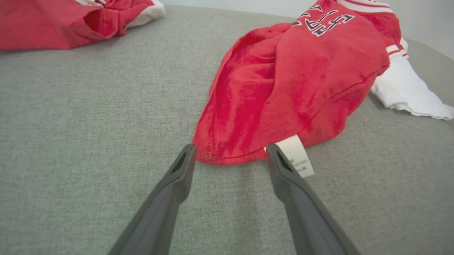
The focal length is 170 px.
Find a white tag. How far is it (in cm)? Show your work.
Location: (298, 156)
Opposite edges: (285, 139), (309, 176)
Size in the image = √((309 - 285)² + (176 - 139)²) = 44 px
Real size ≈ 2.9 cm
Distance from the camera = focal length × real size / size in the image = 170 × 2.9 / 44 = 11.2 cm
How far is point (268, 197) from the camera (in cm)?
11.8
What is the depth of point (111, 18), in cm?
18.1
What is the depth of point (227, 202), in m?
0.113
